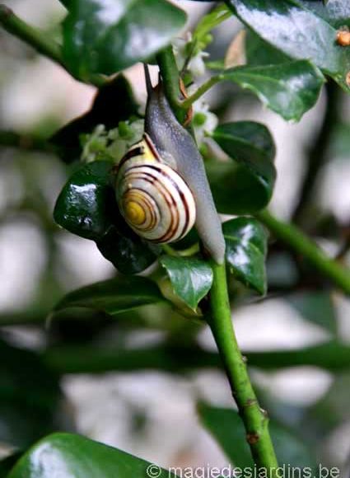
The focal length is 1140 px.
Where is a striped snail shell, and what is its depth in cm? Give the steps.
Location: (153, 195)
Edge pixels: (130, 147), (175, 240)
Size in the image = sqrt((175 - 130)**2 + (240 - 147)**2) = 103 px
Actual size ~ 2.2 cm
Distance = focal length * actual size / size in the image = 1140 * 2.2 / 103 = 24.3 cm
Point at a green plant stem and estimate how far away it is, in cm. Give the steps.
Location: (223, 311)
Edge pixels: (164, 50), (273, 475)
Size in the image = sqrt((273 - 164)**2 + (475 - 50)**2) = 439 px
Actual size ~ 9.3 cm
Distance = focal length * actual size / size in the image = 1140 * 9.3 / 439 = 24.2 cm
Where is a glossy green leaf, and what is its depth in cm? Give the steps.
Location: (239, 444)
Edge pixels: (200, 419), (315, 461)
Size in the image = sqrt((315 - 200)**2 + (461 - 419)**2) = 122 px
Actual size ~ 3.6 cm
Distance = focal length * actual size / size in the image = 1140 * 3.6 / 122 = 33.6 cm
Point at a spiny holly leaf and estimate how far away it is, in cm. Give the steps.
Location: (81, 460)
Edge pixels: (22, 456), (174, 475)
Size in the image = sqrt((174 - 22)**2 + (475 - 456)**2) = 153 px
Actual size ~ 3.1 cm
Distance = focal length * actual size / size in the image = 1140 * 3.1 / 153 = 23.1 cm
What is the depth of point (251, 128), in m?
0.283
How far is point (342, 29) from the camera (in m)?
0.238
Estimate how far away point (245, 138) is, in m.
0.279
